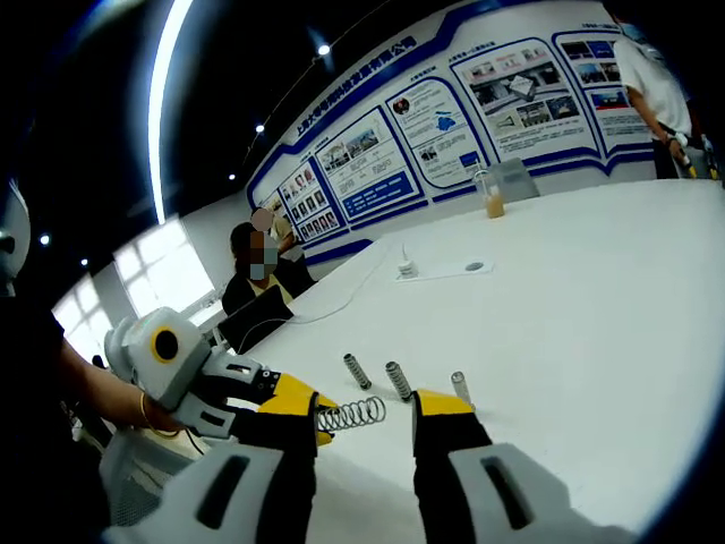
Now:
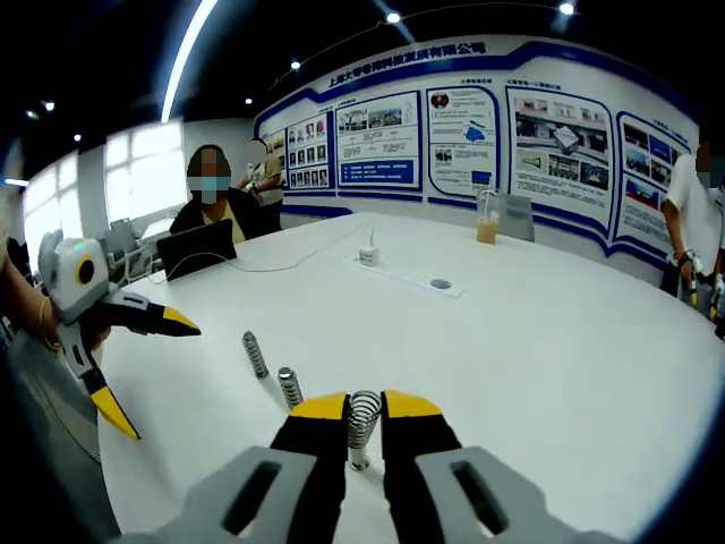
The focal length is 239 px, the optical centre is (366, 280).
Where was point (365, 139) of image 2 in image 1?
[353, 170]
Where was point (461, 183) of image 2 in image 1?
[455, 172]
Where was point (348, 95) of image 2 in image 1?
[319, 136]
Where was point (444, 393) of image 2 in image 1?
[509, 340]
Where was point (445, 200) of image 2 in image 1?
[447, 193]
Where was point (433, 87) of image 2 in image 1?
[390, 97]
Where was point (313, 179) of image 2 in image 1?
[322, 225]
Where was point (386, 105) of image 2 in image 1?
[358, 131]
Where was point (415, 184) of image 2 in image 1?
[415, 191]
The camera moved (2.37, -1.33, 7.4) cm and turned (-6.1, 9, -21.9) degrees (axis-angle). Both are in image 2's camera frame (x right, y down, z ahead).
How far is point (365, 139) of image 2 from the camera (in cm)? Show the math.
Match in image 1: (353, 170)
Lens distortion: too large to triangulate
Estimated depth ≈ 234.7 cm
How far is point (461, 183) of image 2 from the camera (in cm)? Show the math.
Match in image 1: (455, 172)
Lens distortion: too large to triangulate
Estimated depth ≈ 189.6 cm
